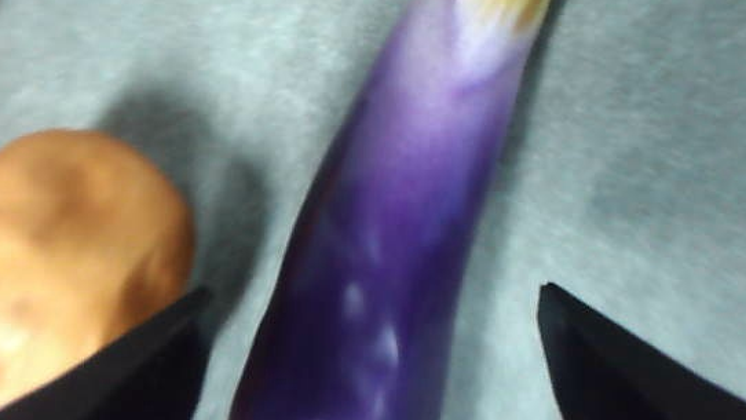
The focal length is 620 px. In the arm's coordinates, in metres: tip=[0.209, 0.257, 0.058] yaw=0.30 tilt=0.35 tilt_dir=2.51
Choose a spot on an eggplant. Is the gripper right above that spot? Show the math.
Eggplant: pixel (391, 227)
Going straight down, the gripper lands at: (379, 305)
Gap right in the image ≈ 0.005 m
Gap up in the image ≈ 0.018 m
Image right, in the arm's axes = (cos(yaw), sin(yaw)) = (cos(0.30), sin(0.30)) = (0.955, 0.296)
Image up, in the arm's axes = (-sin(yaw), cos(yaw)) = (-0.296, 0.955)
Move = gap right × image right + gap up × image up = 0.005 × (0.955, 0.296) + 0.018 × (-0.296, 0.955) = (-0.001, 0.019) m
New position = tip + move = (0.209, 0.257) + (-0.001, 0.019) = (0.208, 0.276) m
Length of the move = √((-0.001)² + 0.019²) = 0.019 m
Lined up (within 0.02 m)? 0.019 < 0.02, so yes
